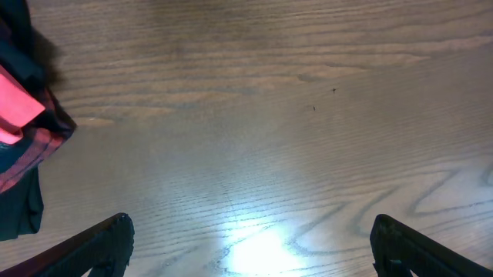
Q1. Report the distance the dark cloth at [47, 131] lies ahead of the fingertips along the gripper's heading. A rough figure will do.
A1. Approximately 0.16 m.

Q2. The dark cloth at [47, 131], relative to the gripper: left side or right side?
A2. I'd say left.

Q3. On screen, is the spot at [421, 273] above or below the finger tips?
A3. The spot at [421, 273] appears below the finger tips in the picture.

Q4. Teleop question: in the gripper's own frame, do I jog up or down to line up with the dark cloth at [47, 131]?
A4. Go down.

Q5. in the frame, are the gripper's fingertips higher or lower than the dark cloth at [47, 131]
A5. The gripper's fingertips are lower in the frame.

